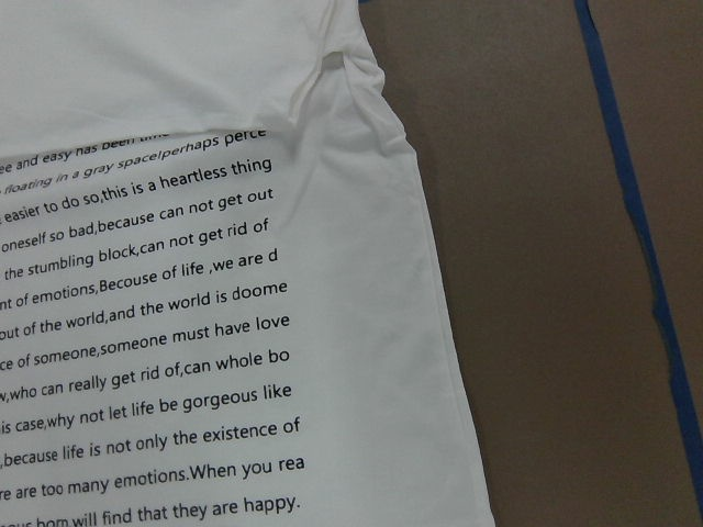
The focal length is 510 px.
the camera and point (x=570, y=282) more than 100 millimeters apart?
Yes
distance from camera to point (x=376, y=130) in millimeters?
339 millimeters
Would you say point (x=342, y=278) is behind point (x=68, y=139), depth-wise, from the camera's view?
No
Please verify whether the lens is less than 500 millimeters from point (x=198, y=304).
Yes
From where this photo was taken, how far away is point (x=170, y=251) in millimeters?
361 millimeters
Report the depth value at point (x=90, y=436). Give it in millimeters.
347 millimeters
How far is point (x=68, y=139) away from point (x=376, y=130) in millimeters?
243 millimeters
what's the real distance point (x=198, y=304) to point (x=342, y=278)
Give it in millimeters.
103 millimeters
